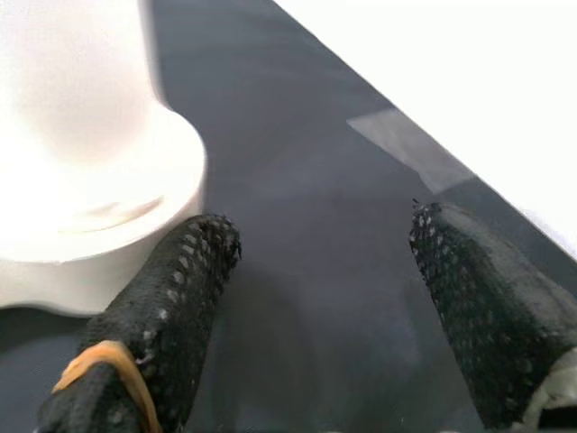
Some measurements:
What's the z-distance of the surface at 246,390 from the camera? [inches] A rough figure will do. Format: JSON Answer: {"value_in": 4}
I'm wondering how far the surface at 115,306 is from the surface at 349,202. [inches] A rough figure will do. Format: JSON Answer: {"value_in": 5}
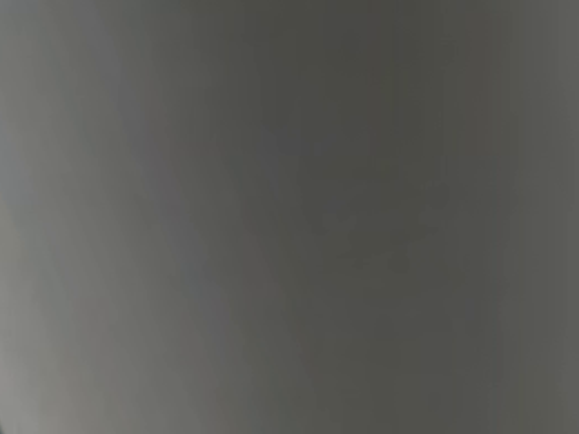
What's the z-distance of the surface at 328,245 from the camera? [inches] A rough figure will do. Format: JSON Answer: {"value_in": 2}
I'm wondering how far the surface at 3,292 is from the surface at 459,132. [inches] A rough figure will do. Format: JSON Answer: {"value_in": 1}
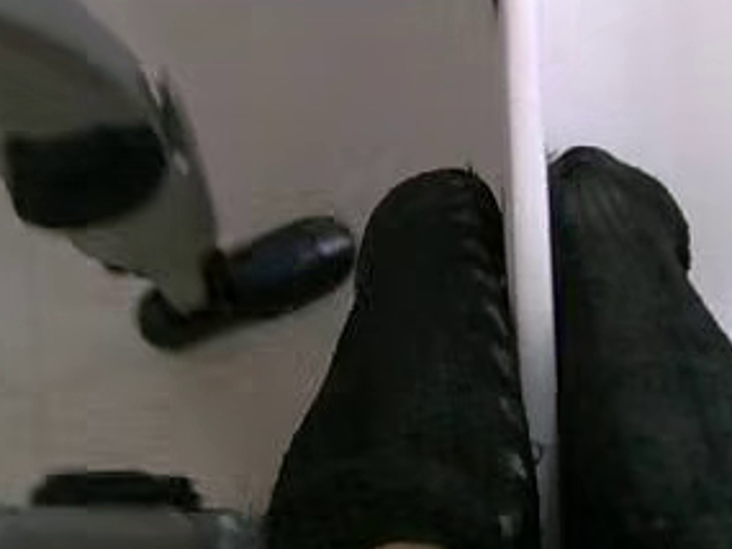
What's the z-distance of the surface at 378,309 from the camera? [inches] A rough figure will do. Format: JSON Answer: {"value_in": 3}
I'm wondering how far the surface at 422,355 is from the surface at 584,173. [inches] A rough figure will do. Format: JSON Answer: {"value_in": 1}
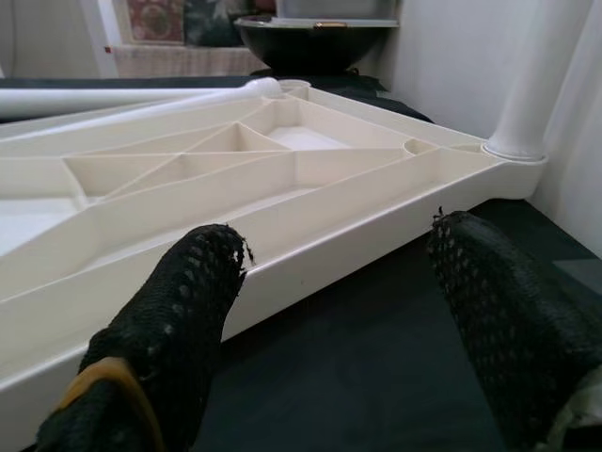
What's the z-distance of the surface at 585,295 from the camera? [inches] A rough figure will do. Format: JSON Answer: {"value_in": 8}
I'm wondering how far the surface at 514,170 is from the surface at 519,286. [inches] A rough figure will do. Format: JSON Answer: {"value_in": 10}
